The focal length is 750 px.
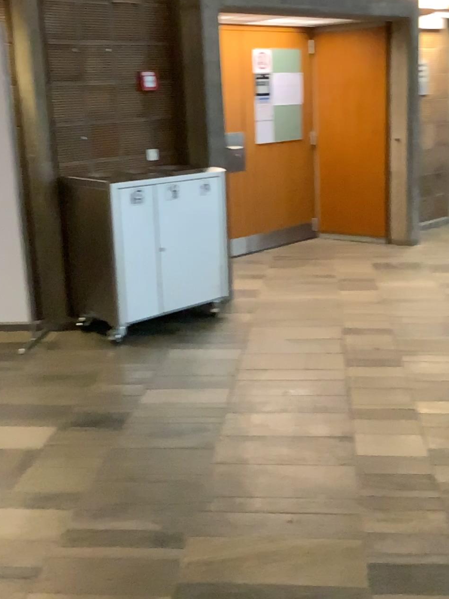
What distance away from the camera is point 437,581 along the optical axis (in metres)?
2.38

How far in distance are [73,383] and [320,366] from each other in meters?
1.34

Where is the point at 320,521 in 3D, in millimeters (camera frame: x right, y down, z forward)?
(343, 785, 2726)

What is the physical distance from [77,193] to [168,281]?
82cm

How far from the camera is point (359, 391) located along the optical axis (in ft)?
12.6

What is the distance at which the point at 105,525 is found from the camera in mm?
2786

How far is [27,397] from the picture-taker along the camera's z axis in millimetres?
3928

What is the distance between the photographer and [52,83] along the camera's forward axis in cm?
475

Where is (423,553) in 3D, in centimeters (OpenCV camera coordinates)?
(65, 83, 252)

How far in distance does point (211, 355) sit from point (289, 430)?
109 cm

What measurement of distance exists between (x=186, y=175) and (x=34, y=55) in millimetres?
1196

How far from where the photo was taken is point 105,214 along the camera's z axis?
459cm

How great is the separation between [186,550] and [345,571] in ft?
1.76

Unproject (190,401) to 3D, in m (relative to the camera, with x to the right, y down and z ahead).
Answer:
(-0.17, 0.51, 3.81)

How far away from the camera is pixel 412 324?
482 centimetres

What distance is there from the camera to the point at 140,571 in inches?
99.2

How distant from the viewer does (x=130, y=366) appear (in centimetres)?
432
